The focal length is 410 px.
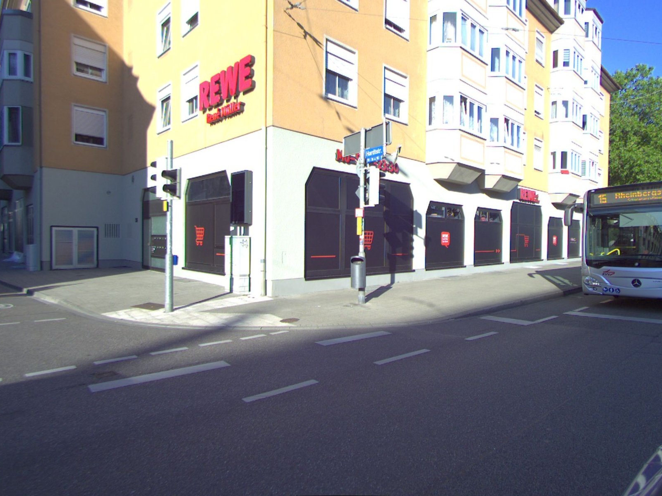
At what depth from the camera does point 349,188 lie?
12.0 m

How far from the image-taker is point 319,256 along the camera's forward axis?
1134 centimetres

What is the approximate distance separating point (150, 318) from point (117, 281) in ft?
19.1

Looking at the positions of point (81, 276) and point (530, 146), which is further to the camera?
point (530, 146)

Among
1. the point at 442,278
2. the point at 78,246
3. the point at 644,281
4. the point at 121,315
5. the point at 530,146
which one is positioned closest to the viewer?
the point at 121,315

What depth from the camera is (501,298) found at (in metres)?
10.3

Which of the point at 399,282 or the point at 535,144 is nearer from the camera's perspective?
the point at 399,282

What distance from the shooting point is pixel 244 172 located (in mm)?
10585

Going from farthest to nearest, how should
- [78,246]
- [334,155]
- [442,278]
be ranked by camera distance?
[78,246]
[442,278]
[334,155]

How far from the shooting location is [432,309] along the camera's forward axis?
8921 mm

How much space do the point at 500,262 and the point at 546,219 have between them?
6.00m

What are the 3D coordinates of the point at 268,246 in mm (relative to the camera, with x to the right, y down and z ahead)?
(-1541, -38, 10251)

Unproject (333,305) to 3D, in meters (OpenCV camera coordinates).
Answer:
(0.07, 1.24, 9.23)

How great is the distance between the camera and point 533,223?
70.6 feet

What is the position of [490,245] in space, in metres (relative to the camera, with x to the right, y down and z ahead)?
(7.17, -0.10, 18.30)

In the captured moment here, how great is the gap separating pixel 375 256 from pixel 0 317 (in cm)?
923

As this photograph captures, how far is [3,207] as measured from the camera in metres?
29.6

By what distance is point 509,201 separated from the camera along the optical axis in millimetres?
19368

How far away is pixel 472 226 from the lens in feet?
55.6

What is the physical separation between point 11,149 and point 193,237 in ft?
36.6

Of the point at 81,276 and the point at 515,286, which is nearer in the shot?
the point at 515,286

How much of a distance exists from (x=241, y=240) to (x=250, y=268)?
0.77m

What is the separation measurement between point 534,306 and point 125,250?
16616mm
